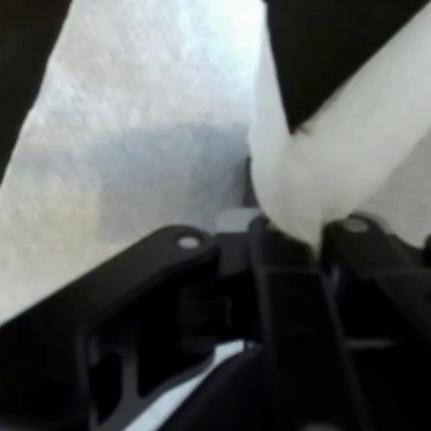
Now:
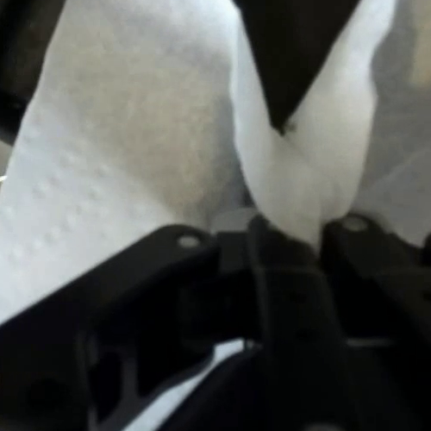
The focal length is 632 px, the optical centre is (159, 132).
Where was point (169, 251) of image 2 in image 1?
on the gripper
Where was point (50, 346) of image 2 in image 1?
on the gripper
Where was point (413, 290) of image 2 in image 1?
on the gripper
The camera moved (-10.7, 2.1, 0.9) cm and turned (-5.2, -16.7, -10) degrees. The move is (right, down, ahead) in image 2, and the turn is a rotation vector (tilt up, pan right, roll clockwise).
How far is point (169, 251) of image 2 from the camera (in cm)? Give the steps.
In image 1: it moves with the camera, so can't triangulate
Depth ≈ 11.7 cm
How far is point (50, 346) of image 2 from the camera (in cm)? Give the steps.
In image 1: it moves with the camera, so can't triangulate
Depth ≈ 9.3 cm
